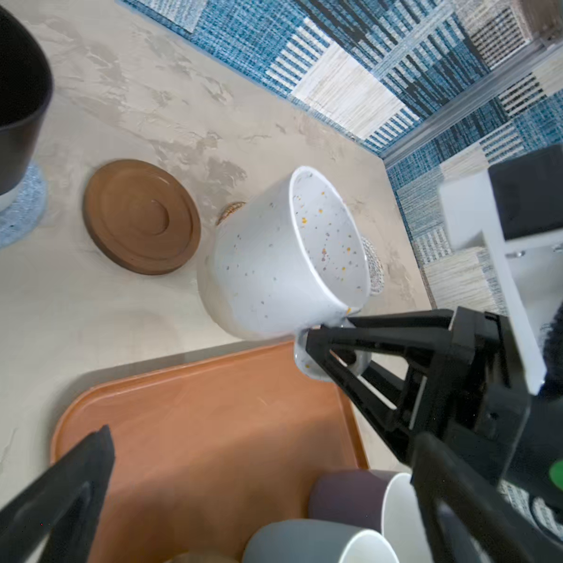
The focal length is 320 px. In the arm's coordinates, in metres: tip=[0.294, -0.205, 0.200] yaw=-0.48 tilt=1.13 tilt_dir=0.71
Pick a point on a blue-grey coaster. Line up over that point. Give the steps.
Blue-grey coaster: at (24, 215)
Where the gripper would land: (93, 465)
Gap right in the image ≈ -0.091 m
Gap up in the image ≈ 0.152 m
Image right, in the arm's axes = (cos(yaw), sin(yaw)) = (cos(-0.48), sin(-0.48)) = (0.887, -0.462)
Image up, in the arm's axes = (-sin(yaw), cos(yaw)) = (0.462, 0.887)
Move = gap right · image right + gap up · image up = -0.091 · (0.887, -0.462) + 0.152 · (0.462, 0.887) = (-0.010, 0.177) m
Goal = tip + move = (0.294, -0.205) + (-0.010, 0.177) = (0.284, -0.028) m
Distance to move = √((-0.010)² + 0.177²) = 0.177 m
Lined up already (within 0.02 m)? 0.177 ≥ 0.02, so no
